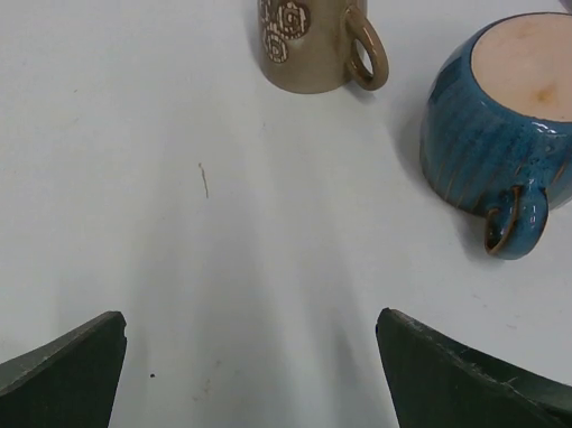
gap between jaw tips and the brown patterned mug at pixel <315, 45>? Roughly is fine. around 177 millimeters
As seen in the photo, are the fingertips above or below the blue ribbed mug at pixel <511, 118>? below
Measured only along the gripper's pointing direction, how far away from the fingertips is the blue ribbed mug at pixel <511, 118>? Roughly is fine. around 77 millimeters
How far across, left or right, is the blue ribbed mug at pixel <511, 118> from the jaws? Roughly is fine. 106 millimeters right
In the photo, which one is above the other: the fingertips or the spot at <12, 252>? the spot at <12, 252>
